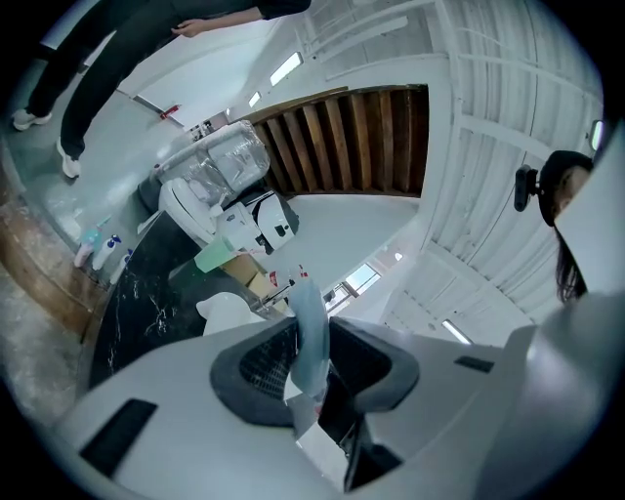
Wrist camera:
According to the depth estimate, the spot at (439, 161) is 1.0 m from the camera.
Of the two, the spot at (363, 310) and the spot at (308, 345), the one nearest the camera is the spot at (308, 345).
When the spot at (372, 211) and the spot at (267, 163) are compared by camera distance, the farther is the spot at (372, 211).
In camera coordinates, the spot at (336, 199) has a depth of 2.1 m.
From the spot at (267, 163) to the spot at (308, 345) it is 1.4 m.
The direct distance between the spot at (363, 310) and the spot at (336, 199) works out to 1.6 m.
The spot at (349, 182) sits 1.9 m from the camera.
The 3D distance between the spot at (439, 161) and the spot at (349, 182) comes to 1.1 m.
